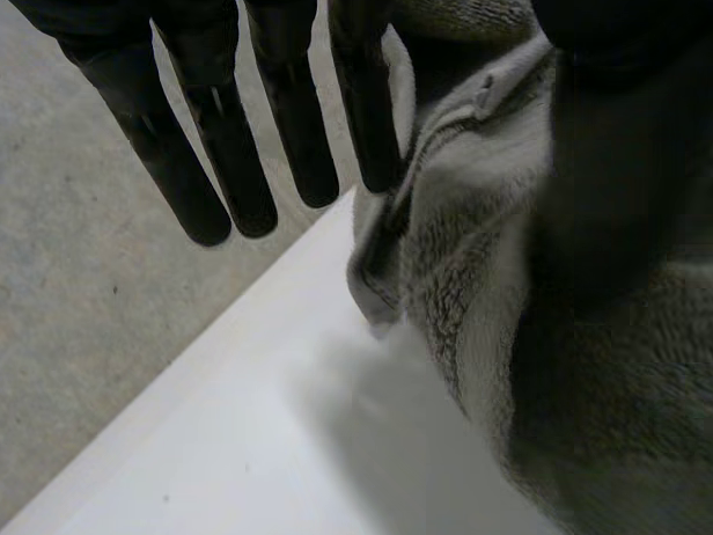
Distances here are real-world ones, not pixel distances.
The distance separating the spot at pixel x=344, y=434 and the spot at pixel x=61, y=511 is roughly 31.8 cm.
Between the spot at pixel x=254, y=527 and the spot at pixel x=56, y=517, the one more in the foreground is the spot at pixel x=254, y=527.
The spot at pixel x=225, y=365 sits deeper in the scene than the spot at pixel x=350, y=456, by 19.3 cm.
The spot at pixel x=61, y=511 is at a depth of 36.4 cm.
The nearer to the camera, of the spot at pixel x=344, y=434 and the spot at pixel x=130, y=493, is the spot at pixel x=344, y=434.
